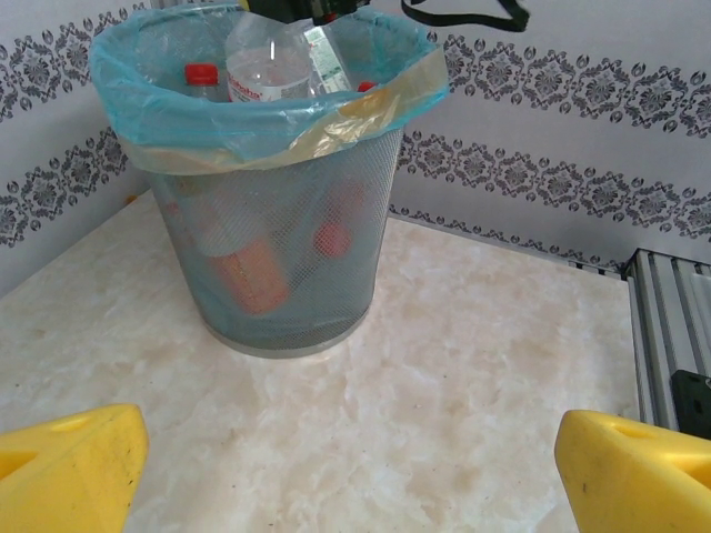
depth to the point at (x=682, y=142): 516 mm
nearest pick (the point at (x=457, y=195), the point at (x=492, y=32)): the point at (x=492, y=32)
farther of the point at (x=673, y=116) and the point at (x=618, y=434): the point at (x=673, y=116)
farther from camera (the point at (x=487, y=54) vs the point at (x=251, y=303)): the point at (x=487, y=54)
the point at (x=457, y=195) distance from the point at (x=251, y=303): 399 mm
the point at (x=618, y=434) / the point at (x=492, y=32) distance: 552 mm
